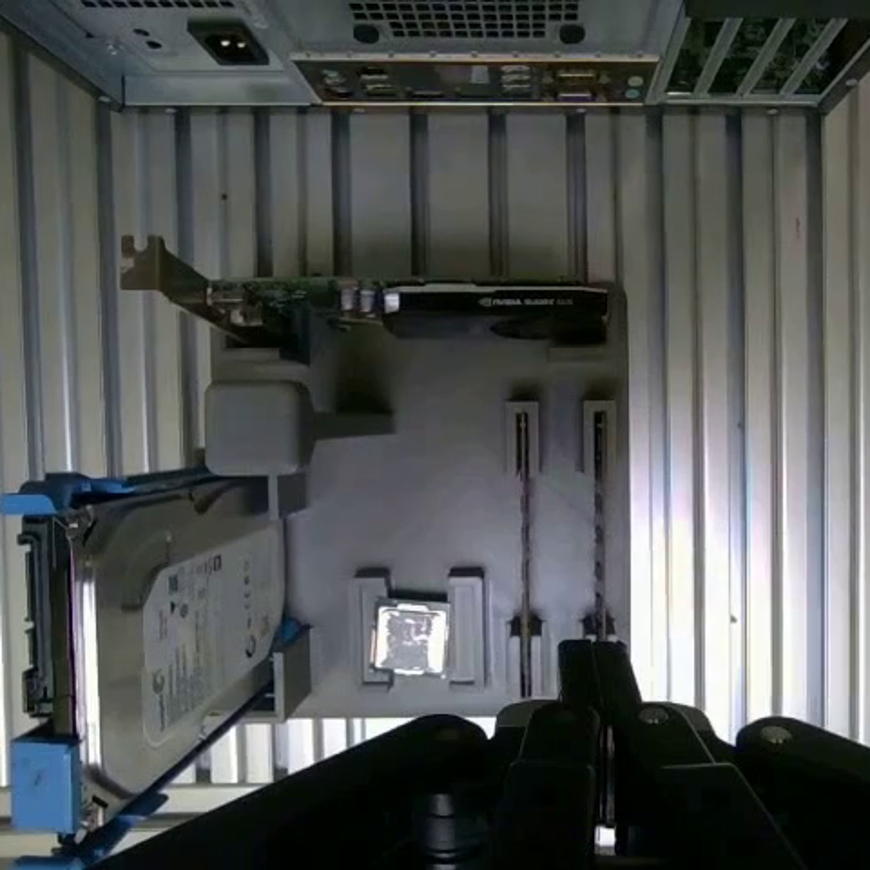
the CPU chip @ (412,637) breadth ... 3.7 centimetres
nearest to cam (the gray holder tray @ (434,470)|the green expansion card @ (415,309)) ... The green expansion card
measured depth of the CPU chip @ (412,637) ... 34.6 centimetres
